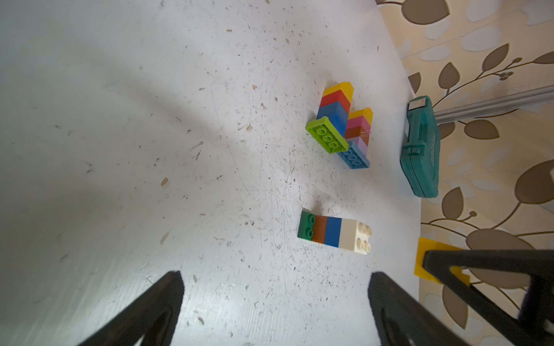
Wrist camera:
Does a band rising from the image's bottom edge touch the yellow brick at (345, 87) before it touches the blue brick at (333, 221)? no
If y increases upward from the bottom of the image, is the y of the white lego brick at (355, 231) minus the y of the yellow brick at (345, 87) negative or positive? negative
